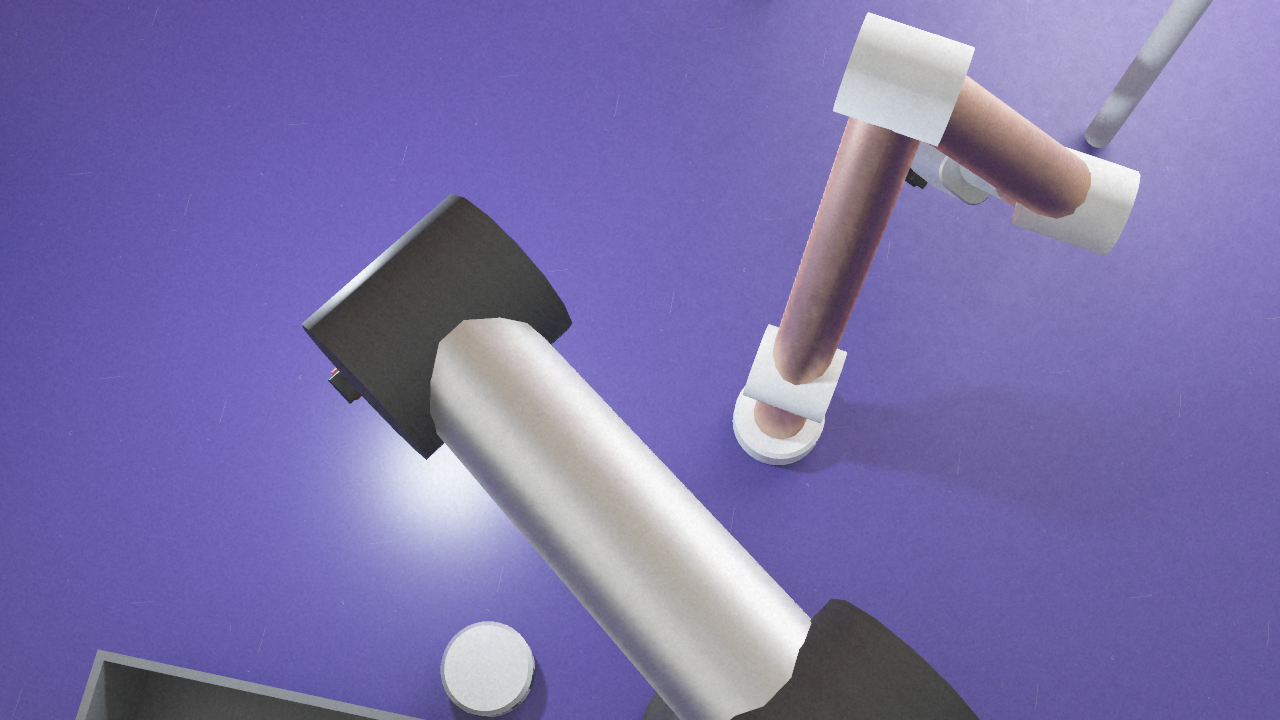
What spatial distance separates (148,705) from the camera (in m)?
1.27

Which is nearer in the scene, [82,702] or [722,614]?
[722,614]

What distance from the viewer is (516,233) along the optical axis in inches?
55.76

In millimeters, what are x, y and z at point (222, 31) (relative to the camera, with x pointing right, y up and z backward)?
(-454, 357, -1487)

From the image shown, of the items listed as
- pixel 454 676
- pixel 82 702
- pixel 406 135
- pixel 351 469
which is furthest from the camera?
pixel 406 135

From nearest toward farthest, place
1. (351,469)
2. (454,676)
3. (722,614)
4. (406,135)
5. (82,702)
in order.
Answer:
1. (722,614)
2. (82,702)
3. (454,676)
4. (351,469)
5. (406,135)

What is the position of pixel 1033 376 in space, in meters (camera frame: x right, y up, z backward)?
(0.394, -0.017, -1.369)

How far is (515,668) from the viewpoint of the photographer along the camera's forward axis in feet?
4.10

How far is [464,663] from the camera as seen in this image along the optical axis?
1252 millimetres

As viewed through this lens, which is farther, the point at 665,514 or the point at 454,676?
the point at 454,676

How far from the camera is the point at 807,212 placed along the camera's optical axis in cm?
142.3

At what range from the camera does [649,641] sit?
68.9 centimetres

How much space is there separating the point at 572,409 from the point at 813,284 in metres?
0.36

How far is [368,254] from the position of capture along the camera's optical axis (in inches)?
55.50

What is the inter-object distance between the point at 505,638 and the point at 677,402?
287 mm

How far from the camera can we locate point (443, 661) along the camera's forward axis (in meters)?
1.25

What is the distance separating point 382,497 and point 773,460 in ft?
1.25

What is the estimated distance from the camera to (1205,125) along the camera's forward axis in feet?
4.76

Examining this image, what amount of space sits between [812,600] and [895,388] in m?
0.23

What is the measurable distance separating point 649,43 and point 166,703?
829mm

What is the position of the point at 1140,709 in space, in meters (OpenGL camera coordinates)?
(0.466, -0.325, -1.273)

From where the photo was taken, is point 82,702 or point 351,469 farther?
point 351,469

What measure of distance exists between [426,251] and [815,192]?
2.357 feet
